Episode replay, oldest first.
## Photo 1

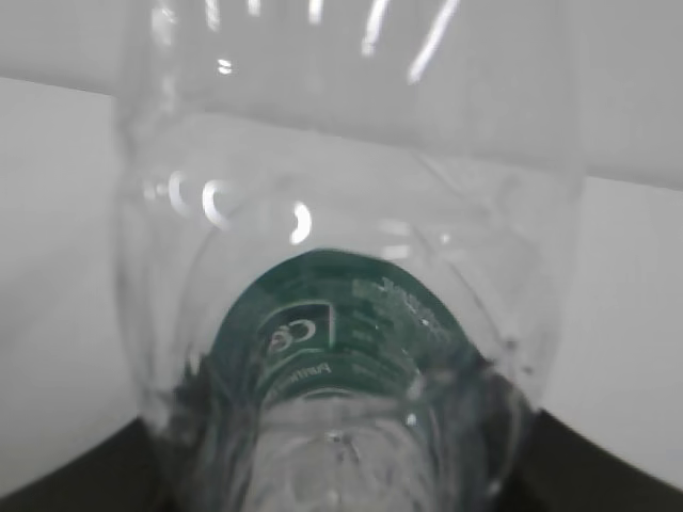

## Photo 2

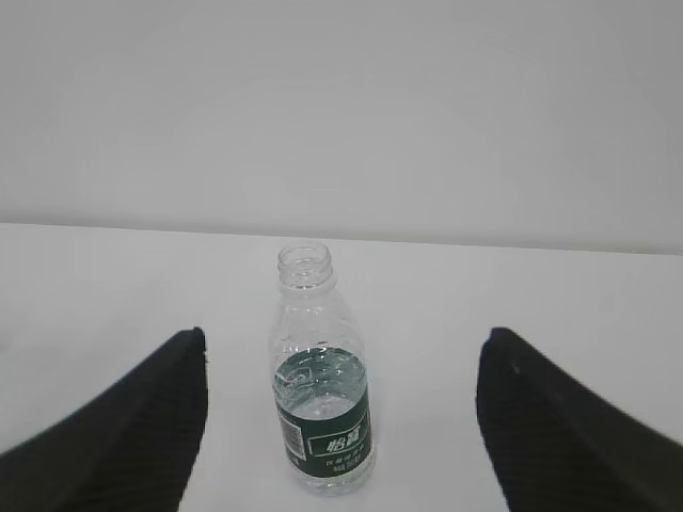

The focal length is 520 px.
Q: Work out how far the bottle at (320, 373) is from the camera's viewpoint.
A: 29.8 centimetres
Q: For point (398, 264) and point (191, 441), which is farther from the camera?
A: point (398, 264)
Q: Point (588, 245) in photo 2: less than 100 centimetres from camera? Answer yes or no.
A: yes
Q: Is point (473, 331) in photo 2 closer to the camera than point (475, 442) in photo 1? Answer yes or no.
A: no
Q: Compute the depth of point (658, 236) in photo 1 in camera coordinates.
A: 33.2 centimetres
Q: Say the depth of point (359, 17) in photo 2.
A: 49.9 centimetres
